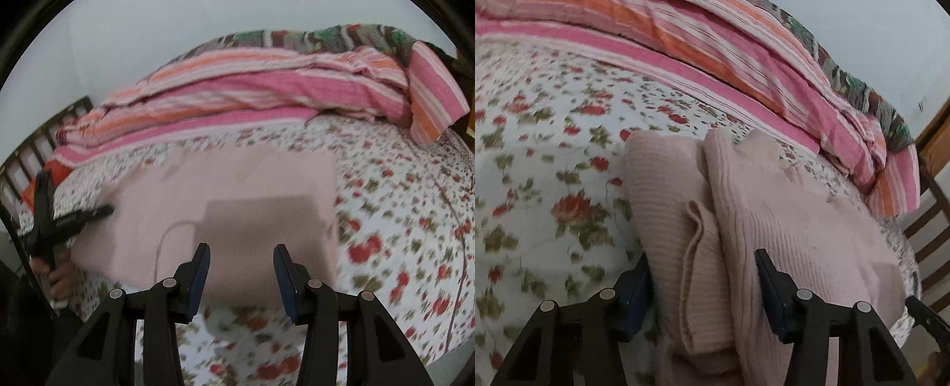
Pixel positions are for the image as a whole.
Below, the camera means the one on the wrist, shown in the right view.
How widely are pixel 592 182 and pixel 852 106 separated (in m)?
0.761

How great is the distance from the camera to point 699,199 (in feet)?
0.376

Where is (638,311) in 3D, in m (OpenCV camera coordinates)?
(-0.031, 0.050, 0.076)

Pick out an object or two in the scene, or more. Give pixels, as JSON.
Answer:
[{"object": "pale pink ribbed knit garment", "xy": [779, 215]}, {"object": "floral bedsheet", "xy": [518, 166]}, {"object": "dark wooden chair", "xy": [941, 236]}]

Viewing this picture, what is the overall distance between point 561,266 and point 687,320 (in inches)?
2.50

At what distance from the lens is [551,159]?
0.351 feet

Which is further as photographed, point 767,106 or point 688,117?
point 767,106

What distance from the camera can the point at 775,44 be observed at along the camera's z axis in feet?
1.107

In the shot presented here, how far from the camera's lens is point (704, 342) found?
76 mm

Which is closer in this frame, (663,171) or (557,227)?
(557,227)

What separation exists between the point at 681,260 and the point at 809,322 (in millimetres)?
63

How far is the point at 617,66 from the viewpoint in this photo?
0.852 feet

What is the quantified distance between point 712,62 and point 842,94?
0.469 meters

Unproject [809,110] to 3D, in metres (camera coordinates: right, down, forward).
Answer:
(0.225, -0.192, 0.431)

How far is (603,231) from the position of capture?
0.101 meters

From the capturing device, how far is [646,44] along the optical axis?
32.1cm

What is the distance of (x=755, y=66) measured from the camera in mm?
365

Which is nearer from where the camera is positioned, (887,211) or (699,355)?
(699,355)
